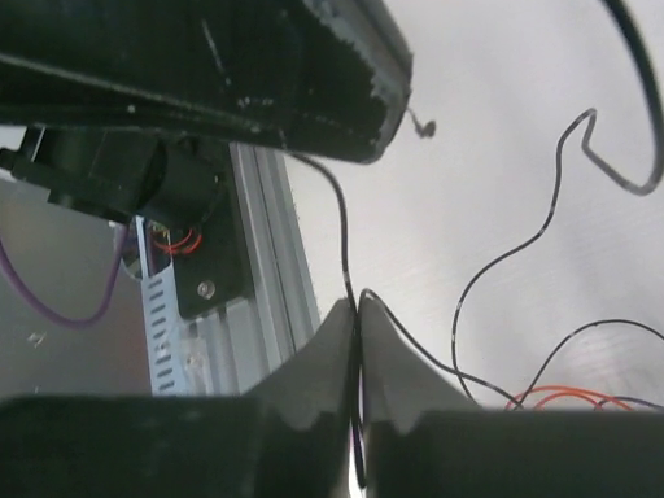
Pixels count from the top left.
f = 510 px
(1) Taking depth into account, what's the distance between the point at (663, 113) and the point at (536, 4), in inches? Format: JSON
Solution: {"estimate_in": 4.4}
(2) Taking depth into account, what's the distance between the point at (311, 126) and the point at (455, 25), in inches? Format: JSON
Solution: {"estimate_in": 12.9}
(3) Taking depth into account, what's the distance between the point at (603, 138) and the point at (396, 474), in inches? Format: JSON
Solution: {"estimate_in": 11.5}
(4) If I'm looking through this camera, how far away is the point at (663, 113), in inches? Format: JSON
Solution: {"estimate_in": 10.6}
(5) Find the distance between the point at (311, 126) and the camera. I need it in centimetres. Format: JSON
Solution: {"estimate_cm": 6.7}
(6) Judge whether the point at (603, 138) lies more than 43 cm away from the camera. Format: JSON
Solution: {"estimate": false}
